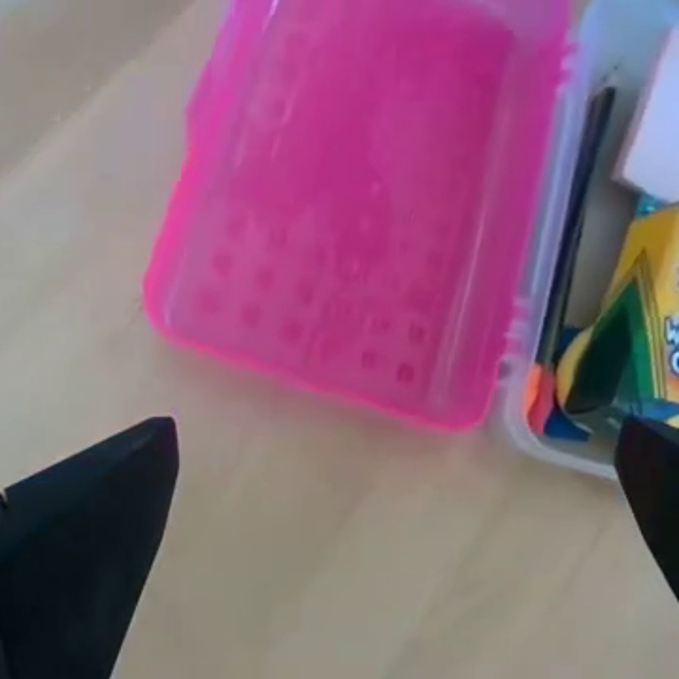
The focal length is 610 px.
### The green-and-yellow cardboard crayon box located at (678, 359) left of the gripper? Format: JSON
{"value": false}

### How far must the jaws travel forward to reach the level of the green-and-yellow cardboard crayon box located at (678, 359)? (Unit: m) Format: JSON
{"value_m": 0.117}

